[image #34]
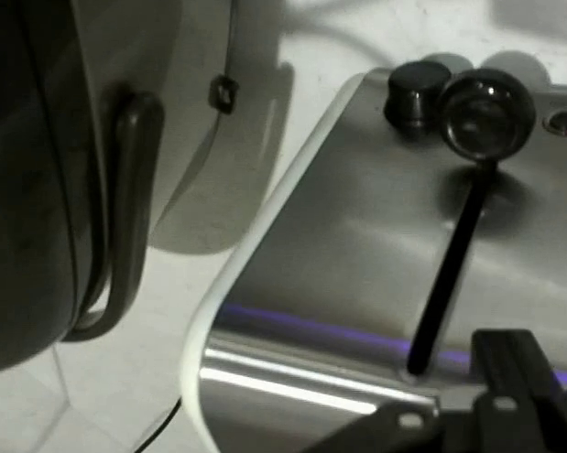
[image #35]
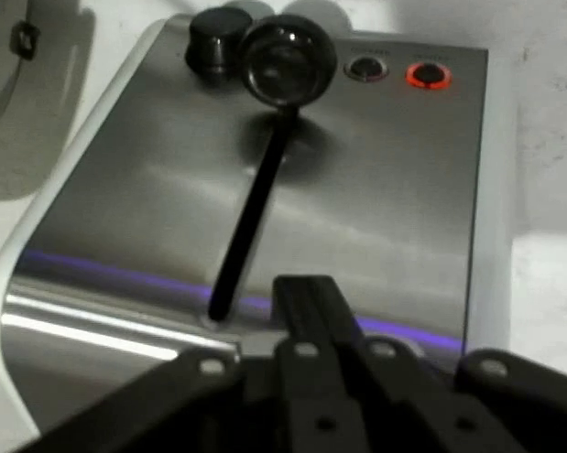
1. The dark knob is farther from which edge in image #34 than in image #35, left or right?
Left.
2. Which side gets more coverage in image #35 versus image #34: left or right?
Right.
